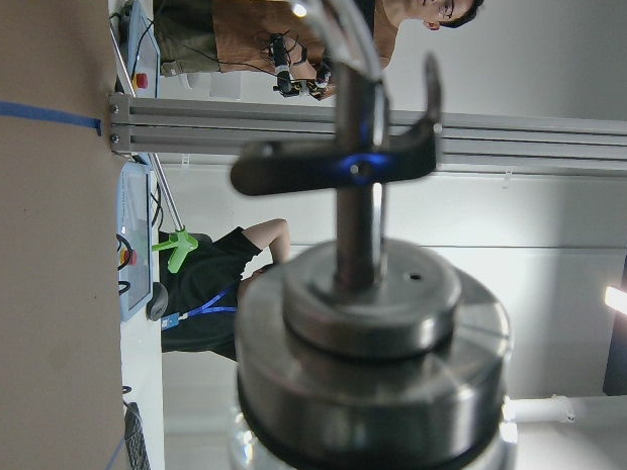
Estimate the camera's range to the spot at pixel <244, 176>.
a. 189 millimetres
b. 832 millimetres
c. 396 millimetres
a.
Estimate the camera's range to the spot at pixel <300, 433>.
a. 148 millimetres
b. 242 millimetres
a.
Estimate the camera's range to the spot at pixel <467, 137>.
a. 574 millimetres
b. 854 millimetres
a.
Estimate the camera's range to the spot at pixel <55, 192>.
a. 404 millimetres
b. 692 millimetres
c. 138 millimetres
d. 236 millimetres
a.
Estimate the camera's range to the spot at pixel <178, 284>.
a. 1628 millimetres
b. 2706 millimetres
a.
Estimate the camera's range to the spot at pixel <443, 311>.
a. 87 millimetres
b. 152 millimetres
b.
